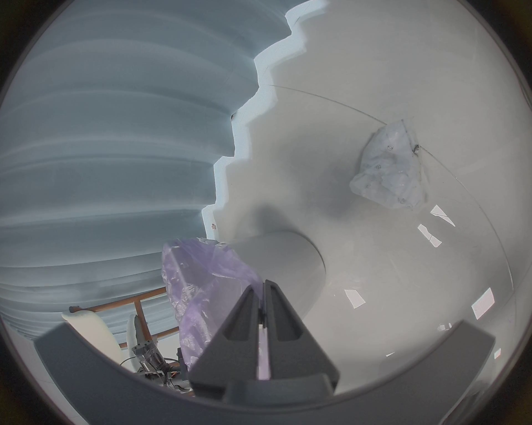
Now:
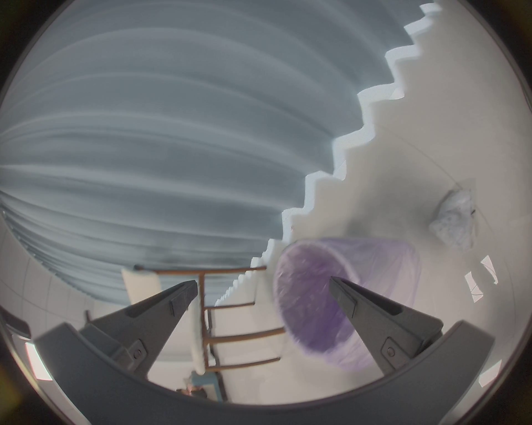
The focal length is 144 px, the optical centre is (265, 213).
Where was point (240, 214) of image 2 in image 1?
[150, 224]
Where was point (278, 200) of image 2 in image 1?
[185, 200]
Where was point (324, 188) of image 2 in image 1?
[233, 173]
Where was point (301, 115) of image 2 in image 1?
[181, 94]
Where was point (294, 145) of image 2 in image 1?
[172, 129]
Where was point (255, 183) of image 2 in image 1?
[146, 185]
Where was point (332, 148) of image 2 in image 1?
[231, 126]
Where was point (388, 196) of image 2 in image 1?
[297, 162]
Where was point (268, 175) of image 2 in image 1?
[161, 173]
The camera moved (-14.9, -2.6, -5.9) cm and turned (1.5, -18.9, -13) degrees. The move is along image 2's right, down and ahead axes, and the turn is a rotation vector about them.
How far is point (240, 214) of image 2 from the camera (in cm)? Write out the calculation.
Same point in image 1: (150, 224)
Lens distortion: too large to triangulate
Depth by eye ≈ 61.2 cm
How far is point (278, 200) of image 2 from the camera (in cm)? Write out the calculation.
Same point in image 1: (185, 200)
Lens distortion: too large to triangulate
Depth by eye ≈ 53.2 cm
